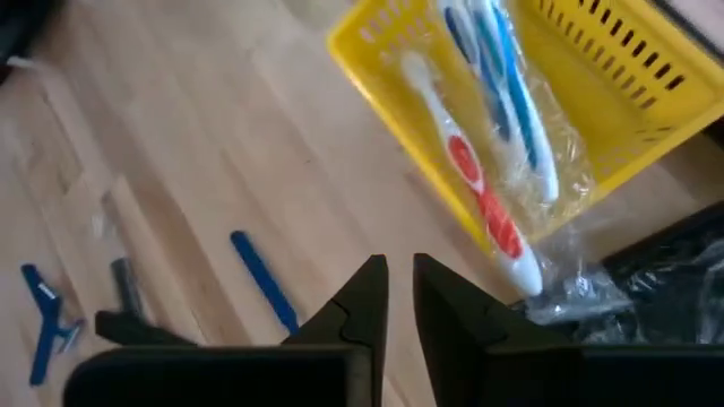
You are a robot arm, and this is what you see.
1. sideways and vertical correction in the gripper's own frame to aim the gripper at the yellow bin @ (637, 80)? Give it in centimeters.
You'd move 11.6 cm to the right and 5.0 cm up.
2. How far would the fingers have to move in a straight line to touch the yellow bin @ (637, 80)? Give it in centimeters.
About 15.2 cm from the yellow bin @ (637, 80).
